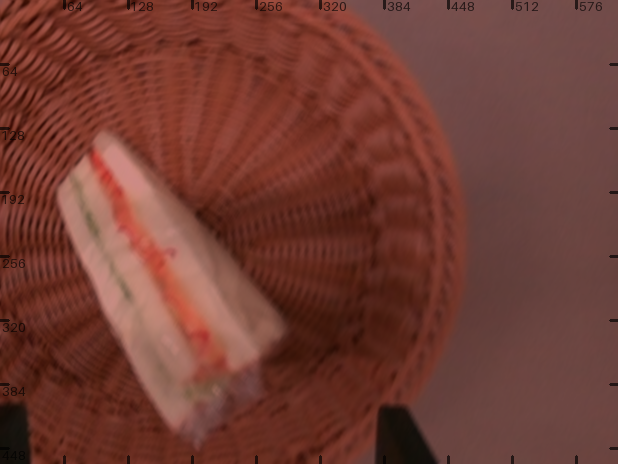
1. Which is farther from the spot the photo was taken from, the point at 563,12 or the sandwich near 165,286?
The point at 563,12.
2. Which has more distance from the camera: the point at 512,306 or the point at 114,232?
The point at 512,306.
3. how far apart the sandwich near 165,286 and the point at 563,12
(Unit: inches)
Approx. 10.5 inches.
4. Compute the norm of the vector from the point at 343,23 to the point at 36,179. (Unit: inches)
Approx. 7.4 inches.
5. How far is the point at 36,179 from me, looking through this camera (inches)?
Approx. 12.6 inches.
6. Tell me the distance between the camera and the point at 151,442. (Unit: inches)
Approx. 13.5 inches.
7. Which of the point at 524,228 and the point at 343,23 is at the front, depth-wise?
The point at 343,23.
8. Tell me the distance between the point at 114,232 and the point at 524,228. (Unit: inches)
Approx. 9.4 inches.
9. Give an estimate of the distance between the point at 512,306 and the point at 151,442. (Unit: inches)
Approx. 9.2 inches.
